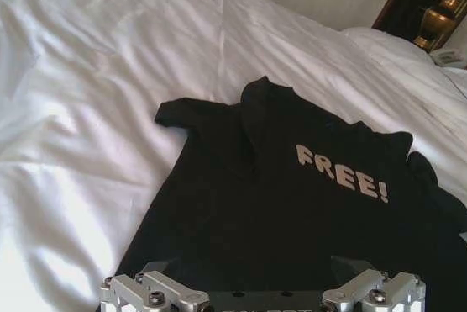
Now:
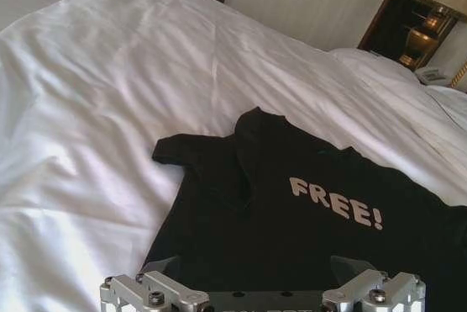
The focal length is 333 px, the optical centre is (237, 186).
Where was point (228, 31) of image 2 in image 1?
[237, 5]
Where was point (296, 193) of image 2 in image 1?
[302, 162]
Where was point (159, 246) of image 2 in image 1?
[158, 206]
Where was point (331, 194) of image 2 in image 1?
[337, 166]
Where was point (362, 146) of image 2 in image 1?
[372, 121]
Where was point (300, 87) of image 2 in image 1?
[309, 61]
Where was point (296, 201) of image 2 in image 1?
[301, 170]
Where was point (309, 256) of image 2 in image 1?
[314, 223]
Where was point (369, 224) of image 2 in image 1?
[375, 195]
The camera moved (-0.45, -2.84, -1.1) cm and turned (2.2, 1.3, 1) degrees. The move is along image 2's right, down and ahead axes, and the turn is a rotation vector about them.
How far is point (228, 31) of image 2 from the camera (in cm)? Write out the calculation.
Match in image 1: (237, 5)
Lens distortion: small
Corrected for the turn = (237, 5) rotated by (-2.2, -1.3, -1) degrees = (227, 21)
Disparity in y = 21 − 31 = -10 px
Pixels from centre = 21 − 186 = -165 px
Depth = (focal length × move down − pixels from centre × move ahead) ÷ disparity = (333 × (-2.84) − (-165) × (-1.1)) ÷ (-10) = (-945.72 − 181.5) ÷ (-10) = -1127.22 ÷ (-10) = 112.7 cm
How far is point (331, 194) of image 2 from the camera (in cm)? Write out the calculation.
Match in image 1: (337, 166)
Lens distortion: small
Corrected for the turn = (337, 166) rotated by (-2.2, -1.3, -1) degrees = (328, 177)
Disparity in y = 177 − 194 = -17 px
Pixels from centre = 177 − 186 = -9 px
Depth = (focal length × move down − pixels from centre × move ahead) ÷ disparity = (333 × (-2.84) − (-9) × (-1.1)) ÷ (-17) = (-945.72 − 9.9) ÷ (-17) = -955.62 ÷ (-17) = 56.2 cm
